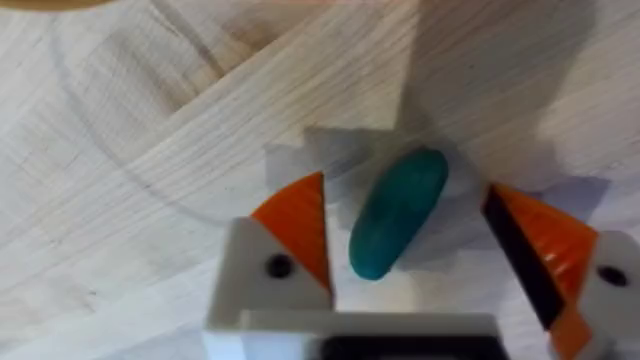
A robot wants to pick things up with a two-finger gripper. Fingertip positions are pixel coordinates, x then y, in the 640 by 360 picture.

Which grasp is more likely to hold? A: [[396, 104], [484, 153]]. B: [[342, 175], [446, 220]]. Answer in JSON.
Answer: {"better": "B", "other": "slips"}

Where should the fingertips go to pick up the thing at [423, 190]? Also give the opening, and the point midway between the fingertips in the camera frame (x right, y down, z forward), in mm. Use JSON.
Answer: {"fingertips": [[345, 190], [432, 223]], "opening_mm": 52, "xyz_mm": [40, 13, 202]}

